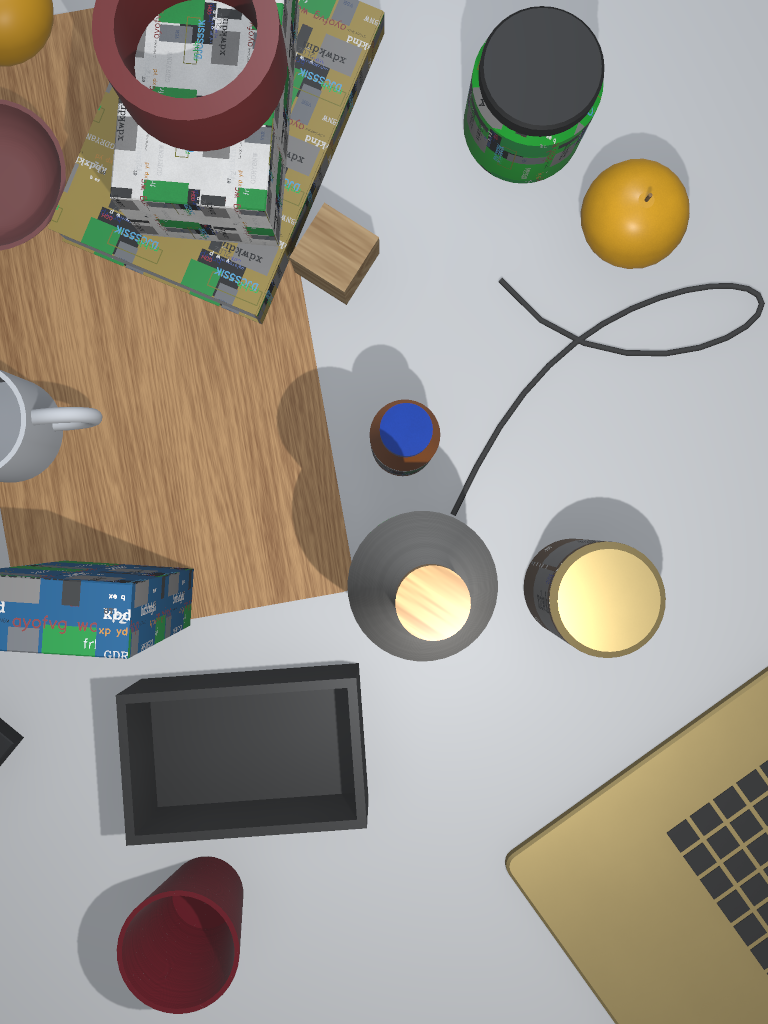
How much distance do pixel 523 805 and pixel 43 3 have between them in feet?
2.000

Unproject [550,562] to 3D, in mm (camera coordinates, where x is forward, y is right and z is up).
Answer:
(651, 100, -30)

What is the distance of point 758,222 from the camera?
733mm

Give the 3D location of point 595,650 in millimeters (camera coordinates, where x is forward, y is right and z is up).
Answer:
(609, 119, -78)

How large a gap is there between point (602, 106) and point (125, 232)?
1.087ft

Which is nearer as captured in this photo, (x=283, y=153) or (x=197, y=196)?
(x=197, y=196)

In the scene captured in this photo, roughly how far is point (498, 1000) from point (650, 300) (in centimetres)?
48.3

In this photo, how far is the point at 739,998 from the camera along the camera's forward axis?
0.716 meters

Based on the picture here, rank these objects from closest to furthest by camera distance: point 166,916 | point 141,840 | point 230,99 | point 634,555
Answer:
point 230,99, point 634,555, point 141,840, point 166,916

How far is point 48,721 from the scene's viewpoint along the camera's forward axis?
73.0 centimetres

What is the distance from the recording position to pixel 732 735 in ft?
2.354

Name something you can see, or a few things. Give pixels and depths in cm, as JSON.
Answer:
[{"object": "jar", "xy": [533, 94], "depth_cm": 63.5}, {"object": "cup", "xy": [184, 938], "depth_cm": 70.6}]

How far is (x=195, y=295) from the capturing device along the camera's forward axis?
2.396ft

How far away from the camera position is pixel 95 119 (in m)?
0.701

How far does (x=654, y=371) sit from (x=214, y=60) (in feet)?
1.127

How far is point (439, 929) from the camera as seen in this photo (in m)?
0.728

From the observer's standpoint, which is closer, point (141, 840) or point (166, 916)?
point (141, 840)

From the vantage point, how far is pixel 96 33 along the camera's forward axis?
571 mm
